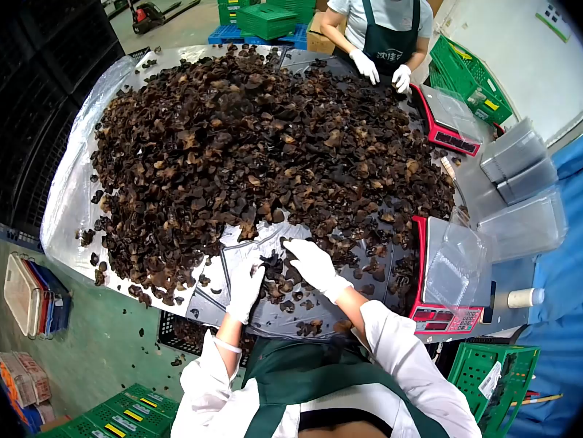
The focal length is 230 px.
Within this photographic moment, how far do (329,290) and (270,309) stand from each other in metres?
0.161

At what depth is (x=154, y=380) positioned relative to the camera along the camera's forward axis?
3.519ft

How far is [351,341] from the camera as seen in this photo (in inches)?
19.12

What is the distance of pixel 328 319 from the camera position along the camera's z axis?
509 millimetres

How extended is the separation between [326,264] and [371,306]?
0.137 meters

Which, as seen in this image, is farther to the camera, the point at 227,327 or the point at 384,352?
the point at 227,327

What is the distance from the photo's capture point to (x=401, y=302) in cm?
53.0

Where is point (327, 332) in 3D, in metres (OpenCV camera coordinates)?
(0.091, 0.276, 0.497)

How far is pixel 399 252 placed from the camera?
1.893ft

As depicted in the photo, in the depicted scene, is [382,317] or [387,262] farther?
[387,262]

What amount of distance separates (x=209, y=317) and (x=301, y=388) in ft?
1.131

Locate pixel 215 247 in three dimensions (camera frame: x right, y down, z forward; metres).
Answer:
(-0.186, 0.069, 0.525)

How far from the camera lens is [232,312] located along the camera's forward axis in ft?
1.398

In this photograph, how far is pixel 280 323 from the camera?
0.499 meters

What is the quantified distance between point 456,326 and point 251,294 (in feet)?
1.972

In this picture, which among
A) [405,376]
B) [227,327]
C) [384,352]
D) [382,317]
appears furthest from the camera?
[227,327]

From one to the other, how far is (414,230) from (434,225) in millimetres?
80

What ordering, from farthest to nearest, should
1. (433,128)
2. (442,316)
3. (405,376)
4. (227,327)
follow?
1. (433,128)
2. (442,316)
3. (227,327)
4. (405,376)

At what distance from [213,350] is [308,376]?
218 millimetres

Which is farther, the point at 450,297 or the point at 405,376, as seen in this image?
the point at 450,297

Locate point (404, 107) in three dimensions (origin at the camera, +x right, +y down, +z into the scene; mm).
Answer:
(485, -479, 788)

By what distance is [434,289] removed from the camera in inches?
17.45

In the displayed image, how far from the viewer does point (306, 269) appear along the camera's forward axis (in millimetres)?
481
